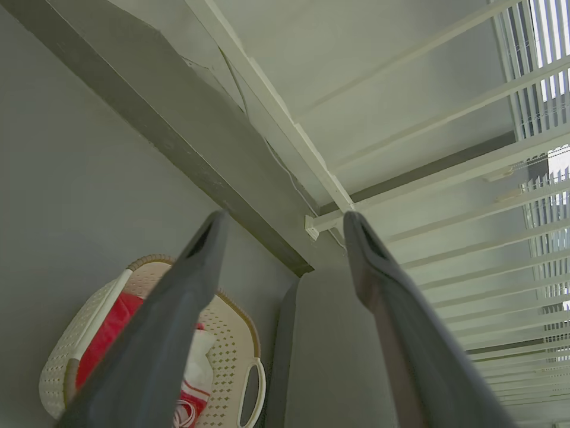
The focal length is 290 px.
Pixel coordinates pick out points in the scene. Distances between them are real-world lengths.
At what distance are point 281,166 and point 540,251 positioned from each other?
1.08m

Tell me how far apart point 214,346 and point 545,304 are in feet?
4.86

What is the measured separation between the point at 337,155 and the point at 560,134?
0.63 metres

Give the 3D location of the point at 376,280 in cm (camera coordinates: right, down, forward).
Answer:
(2.4, 1.7, 7.6)

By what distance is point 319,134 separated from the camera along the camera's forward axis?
1.04 metres

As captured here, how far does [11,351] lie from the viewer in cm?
33.6

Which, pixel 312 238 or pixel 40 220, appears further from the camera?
pixel 312 238

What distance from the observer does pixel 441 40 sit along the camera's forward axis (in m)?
0.57

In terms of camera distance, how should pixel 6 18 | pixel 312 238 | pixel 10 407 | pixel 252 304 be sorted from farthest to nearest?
pixel 312 238, pixel 252 304, pixel 6 18, pixel 10 407

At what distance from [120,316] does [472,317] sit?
5.084 ft

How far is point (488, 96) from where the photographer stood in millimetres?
668

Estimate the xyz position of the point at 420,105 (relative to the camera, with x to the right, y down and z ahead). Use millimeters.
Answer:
(442, -355, 945)

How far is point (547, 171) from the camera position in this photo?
36.70 inches

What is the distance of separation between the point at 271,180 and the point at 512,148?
0.68 m

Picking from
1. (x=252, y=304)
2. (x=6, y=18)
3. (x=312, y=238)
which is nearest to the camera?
(x=6, y=18)

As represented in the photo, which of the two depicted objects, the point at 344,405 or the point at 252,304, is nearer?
the point at 344,405

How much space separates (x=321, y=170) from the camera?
831mm

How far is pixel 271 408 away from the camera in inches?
23.33

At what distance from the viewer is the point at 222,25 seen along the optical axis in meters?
0.58

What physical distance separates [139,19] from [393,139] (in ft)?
2.25

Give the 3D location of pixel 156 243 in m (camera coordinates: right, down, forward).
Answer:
(-0.255, 0.058, 0.569)

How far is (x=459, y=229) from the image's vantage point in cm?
110.2
